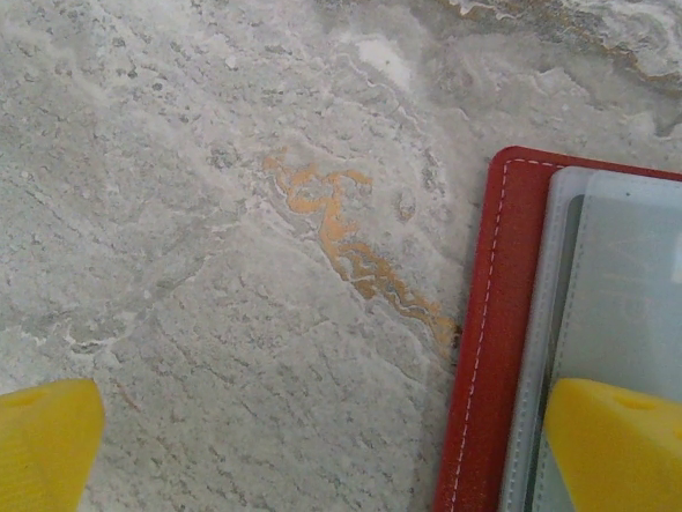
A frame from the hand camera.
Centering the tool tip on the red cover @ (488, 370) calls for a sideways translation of 3.7 centimeters right.
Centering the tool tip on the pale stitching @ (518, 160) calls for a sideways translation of 4.6 centimeters right.
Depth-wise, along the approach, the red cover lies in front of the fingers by 1.0 centimeters.
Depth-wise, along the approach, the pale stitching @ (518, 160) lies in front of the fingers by 3.6 centimeters.
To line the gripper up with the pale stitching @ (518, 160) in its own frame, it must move 4.2 centimeters up.
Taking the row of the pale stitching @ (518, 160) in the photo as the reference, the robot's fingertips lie below it.
